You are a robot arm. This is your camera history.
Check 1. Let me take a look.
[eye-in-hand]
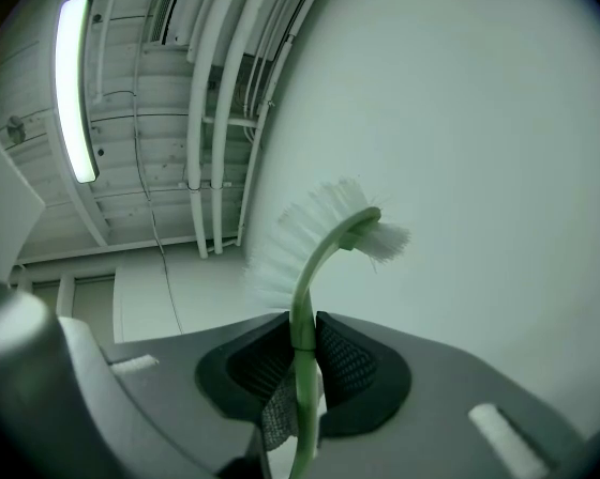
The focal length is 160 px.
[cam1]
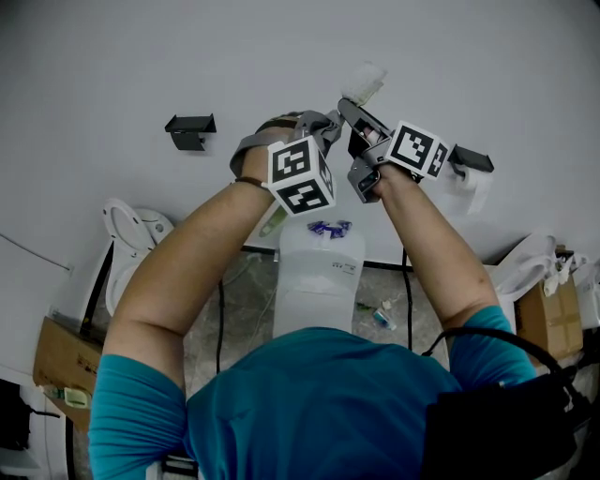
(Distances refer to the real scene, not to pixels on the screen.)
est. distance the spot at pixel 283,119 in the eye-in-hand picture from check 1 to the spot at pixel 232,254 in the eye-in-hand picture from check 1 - 1554 mm
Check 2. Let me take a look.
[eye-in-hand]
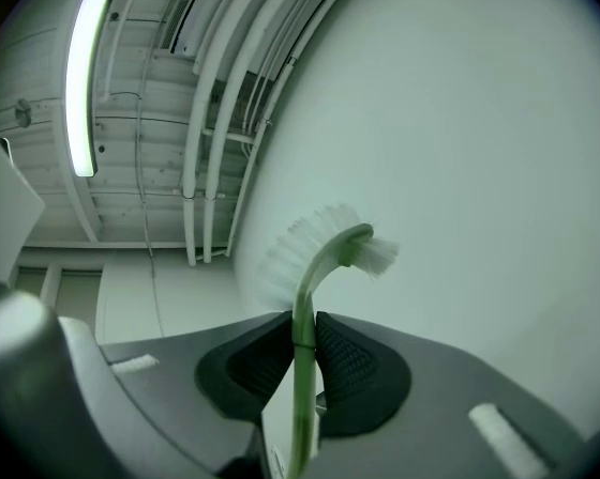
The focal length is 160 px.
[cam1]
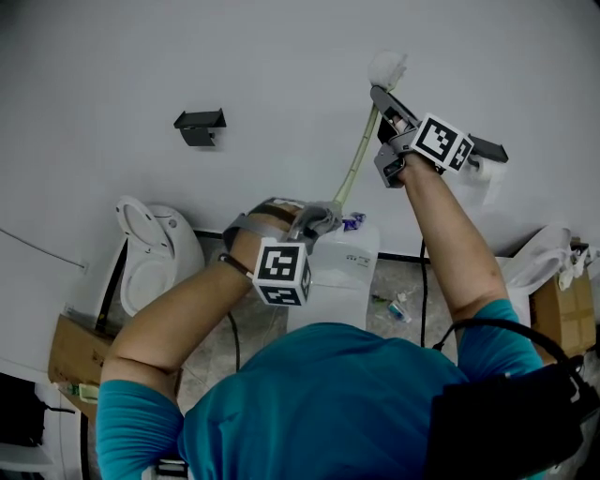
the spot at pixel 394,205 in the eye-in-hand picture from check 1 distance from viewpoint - 402 mm
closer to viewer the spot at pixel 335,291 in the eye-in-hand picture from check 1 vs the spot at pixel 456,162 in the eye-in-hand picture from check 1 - the spot at pixel 456,162 in the eye-in-hand picture from check 1
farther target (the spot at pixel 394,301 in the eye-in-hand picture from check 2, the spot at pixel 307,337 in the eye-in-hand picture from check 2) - the spot at pixel 394,301 in the eye-in-hand picture from check 2
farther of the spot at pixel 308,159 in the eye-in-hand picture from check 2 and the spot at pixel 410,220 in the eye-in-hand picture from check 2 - the spot at pixel 308,159 in the eye-in-hand picture from check 2
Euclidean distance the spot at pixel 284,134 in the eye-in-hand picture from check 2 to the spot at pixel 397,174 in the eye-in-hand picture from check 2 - 759 mm
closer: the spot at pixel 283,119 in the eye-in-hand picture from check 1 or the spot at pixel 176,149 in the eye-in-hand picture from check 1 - the spot at pixel 283,119 in the eye-in-hand picture from check 1
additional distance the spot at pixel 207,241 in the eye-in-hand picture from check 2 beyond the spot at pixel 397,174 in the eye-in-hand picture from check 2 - 1153 mm
